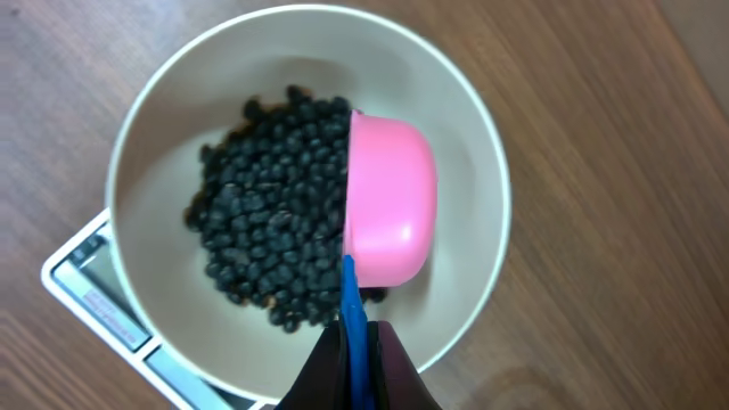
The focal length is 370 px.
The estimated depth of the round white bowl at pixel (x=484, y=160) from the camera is 18 cm.
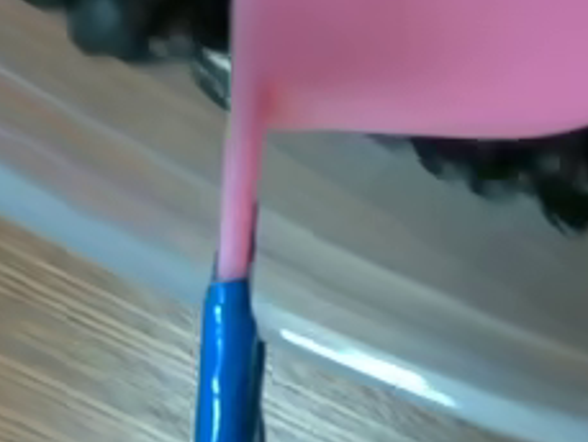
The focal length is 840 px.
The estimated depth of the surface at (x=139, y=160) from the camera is 15 cm.
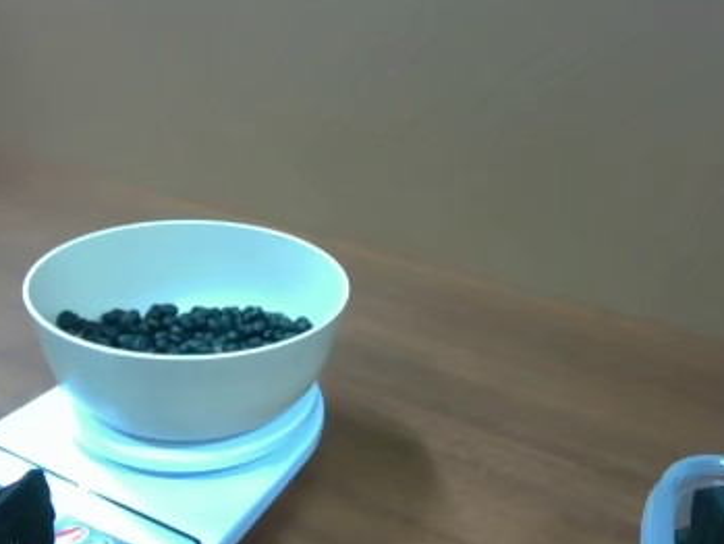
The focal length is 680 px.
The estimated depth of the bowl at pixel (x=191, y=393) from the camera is 30 cm.
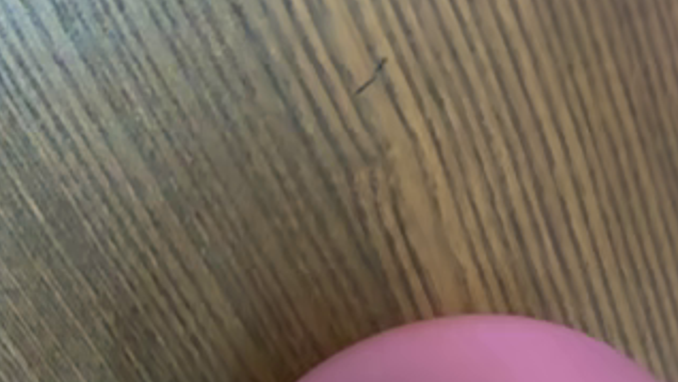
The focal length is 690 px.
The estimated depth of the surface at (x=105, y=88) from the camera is 10 cm.
